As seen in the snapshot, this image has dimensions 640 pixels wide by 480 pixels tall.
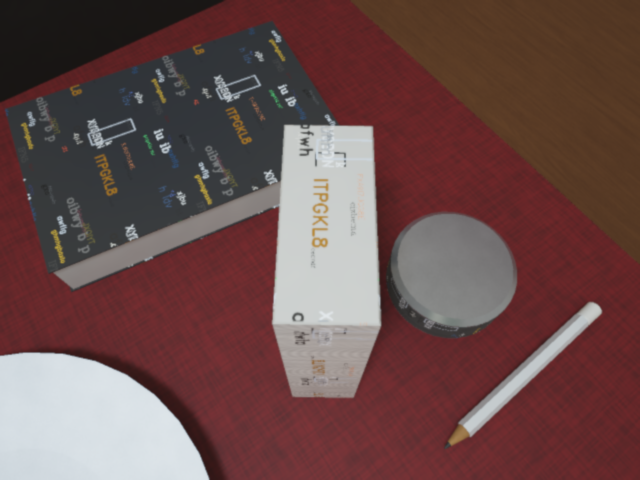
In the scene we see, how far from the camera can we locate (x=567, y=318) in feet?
1.153

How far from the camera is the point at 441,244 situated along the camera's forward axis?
33.8cm

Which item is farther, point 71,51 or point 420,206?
point 71,51

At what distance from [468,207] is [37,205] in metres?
0.320

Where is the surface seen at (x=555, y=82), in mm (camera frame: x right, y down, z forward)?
(621, -416, 1308)

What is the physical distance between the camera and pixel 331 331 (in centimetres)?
19.0

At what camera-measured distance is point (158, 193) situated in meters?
0.356

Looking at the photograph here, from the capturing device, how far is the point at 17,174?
1.329 ft

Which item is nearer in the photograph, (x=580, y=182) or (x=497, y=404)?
(x=497, y=404)

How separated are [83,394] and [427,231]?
24.8 cm

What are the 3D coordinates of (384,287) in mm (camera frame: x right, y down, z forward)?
(47, 35, 362)

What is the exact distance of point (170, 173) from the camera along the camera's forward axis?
36.4 centimetres

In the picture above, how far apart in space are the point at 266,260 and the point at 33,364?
0.165 metres

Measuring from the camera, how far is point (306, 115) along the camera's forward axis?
0.389 m

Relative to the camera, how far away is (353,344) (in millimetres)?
207

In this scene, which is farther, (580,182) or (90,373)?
(580,182)

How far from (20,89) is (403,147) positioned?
49.4cm

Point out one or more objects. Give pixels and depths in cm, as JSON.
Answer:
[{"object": "book", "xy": [161, 152], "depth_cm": 37.2}, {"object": "box", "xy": [327, 259], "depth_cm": 19.4}]
